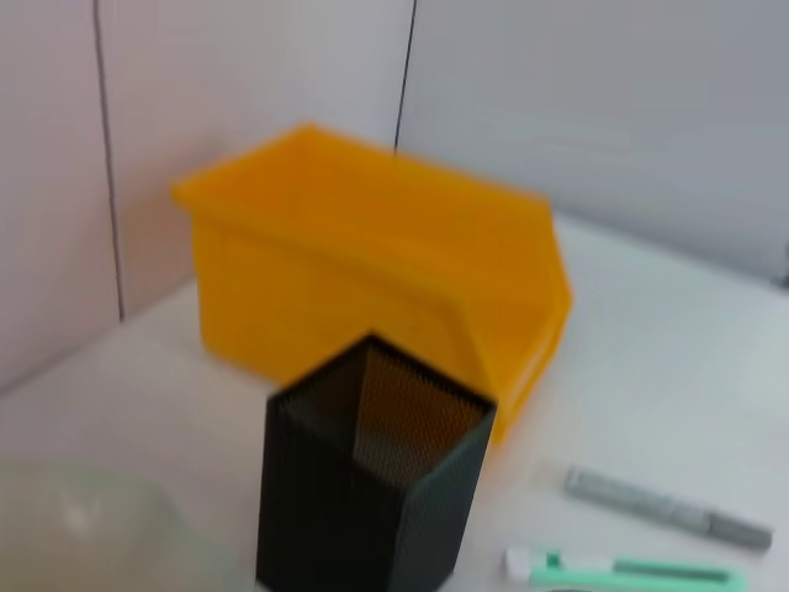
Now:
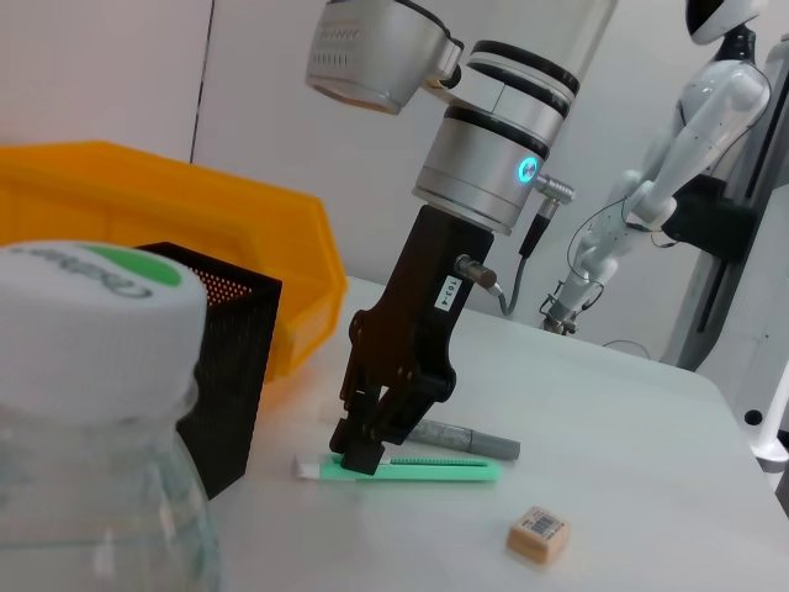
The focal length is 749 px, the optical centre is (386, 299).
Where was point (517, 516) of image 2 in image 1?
out of view
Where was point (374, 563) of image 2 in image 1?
out of view
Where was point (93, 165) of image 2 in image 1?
[302, 161]
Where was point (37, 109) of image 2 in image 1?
[246, 96]
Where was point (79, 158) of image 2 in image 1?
[288, 157]
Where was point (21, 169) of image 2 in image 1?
[229, 214]
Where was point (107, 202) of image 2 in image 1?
[313, 255]
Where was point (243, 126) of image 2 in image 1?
[461, 58]
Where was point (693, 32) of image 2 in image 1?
out of view
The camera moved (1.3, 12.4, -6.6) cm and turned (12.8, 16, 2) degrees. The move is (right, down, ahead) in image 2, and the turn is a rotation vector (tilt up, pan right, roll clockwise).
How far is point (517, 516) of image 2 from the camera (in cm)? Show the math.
Match in image 1: out of view, so can't triangulate
Depth ≈ 41.8 cm
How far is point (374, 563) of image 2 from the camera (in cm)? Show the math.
Match in image 1: out of view, so can't triangulate
Depth ≈ 35.2 cm
